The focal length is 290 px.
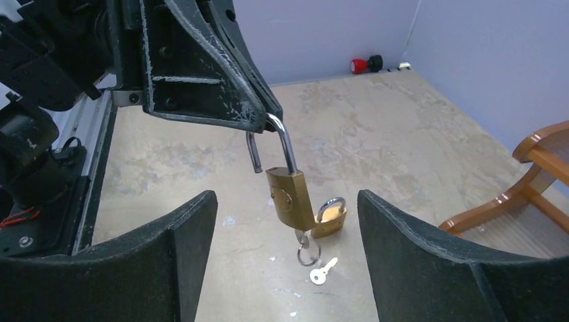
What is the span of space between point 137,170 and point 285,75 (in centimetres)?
42.2

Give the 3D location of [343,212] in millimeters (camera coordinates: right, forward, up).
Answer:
(70, 381, -61)

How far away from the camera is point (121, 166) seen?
0.482m

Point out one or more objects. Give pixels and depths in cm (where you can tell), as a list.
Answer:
- smaller brass padlock (331, 216): 37.5 cm
- spare key (322, 272): 36.3 cm
- key ring (305, 255)

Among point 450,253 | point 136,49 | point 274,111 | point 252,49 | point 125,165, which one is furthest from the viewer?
point 252,49

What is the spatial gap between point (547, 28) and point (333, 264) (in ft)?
1.608

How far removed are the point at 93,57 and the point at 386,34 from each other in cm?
69.0

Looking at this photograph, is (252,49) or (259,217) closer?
(259,217)

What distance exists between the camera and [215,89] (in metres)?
0.161

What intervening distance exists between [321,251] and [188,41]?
0.982 feet

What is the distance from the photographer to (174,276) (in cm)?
9.5

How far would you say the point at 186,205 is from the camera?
4.67 inches

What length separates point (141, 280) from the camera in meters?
0.074

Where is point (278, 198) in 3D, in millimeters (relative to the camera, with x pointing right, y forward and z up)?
(-6, 158, -18)

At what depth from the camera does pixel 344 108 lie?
0.615 metres

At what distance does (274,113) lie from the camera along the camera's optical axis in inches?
5.99

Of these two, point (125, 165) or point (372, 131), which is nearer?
point (125, 165)

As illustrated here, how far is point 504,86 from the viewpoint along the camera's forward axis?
20.86 inches
